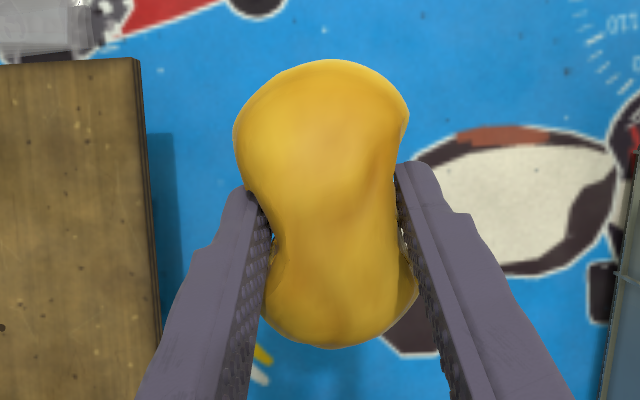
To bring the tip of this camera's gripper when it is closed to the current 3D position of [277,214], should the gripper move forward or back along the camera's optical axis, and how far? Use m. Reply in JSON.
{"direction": "back", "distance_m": 0.030}

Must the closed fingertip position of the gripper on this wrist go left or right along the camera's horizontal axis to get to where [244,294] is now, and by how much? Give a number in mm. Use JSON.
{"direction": "left", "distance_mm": 20}

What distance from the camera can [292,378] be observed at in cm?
38.9

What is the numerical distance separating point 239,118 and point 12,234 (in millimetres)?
200

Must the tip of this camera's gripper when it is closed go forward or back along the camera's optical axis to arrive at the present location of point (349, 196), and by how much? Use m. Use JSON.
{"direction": "back", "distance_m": 0.031}

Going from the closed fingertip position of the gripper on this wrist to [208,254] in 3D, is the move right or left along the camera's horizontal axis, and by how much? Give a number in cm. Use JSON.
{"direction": "left", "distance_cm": 3.0}

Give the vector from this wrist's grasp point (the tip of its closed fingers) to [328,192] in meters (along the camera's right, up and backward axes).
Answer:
(-0.001, 0.001, 0.032)

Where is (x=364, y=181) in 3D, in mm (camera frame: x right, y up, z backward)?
(12, 5, -138)

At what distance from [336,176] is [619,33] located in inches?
12.09

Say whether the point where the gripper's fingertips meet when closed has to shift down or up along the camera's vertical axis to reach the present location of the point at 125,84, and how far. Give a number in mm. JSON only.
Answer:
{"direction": "up", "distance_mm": 58}

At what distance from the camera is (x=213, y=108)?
0.371m

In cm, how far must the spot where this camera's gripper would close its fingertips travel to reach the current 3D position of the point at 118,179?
15.5

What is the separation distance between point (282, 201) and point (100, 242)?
18.1 cm

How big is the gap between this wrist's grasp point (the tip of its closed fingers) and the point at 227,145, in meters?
0.219

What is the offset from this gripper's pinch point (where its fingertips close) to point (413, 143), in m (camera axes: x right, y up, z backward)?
(0.061, 0.038, -0.198)

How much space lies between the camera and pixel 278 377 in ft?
1.278

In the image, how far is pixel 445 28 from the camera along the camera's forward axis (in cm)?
35.7

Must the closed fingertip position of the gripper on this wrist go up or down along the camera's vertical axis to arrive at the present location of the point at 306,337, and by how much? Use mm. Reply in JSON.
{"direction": "down", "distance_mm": 39}

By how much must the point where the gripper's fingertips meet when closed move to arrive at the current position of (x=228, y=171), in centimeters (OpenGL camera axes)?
(-6.8, 1.9, -20.7)

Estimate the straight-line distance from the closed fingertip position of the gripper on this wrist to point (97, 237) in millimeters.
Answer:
168
